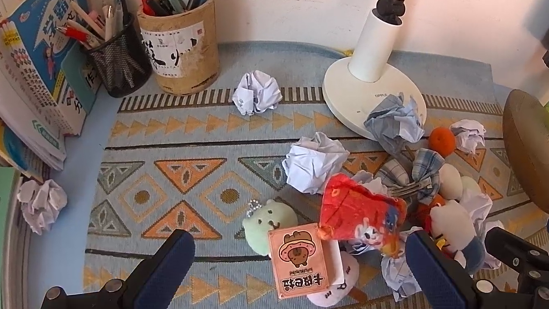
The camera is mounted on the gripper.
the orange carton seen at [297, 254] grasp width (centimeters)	4.0
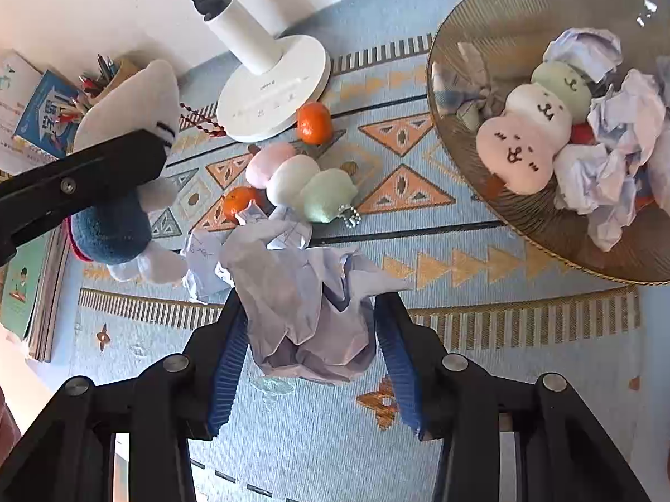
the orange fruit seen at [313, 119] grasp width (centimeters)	3.1
